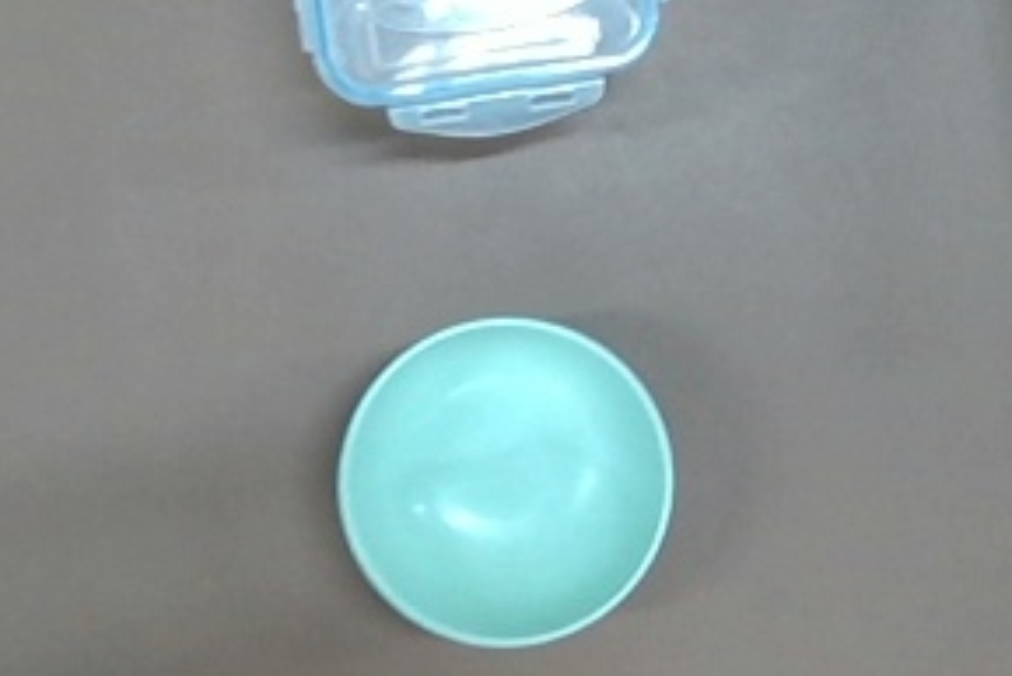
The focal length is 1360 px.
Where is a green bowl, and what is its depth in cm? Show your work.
Location: (509, 474)
Edges: (337, 483), (674, 483)
Apparent size = 674 - 337 = 337 px
Physical size ≈ 14.0 cm
Distance from the camera = focal length · physical size / apparent size = 1360 · 14.0 / 337 = 56.5 cm
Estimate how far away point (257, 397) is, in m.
0.588
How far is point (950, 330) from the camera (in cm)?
59.0
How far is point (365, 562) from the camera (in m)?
0.564
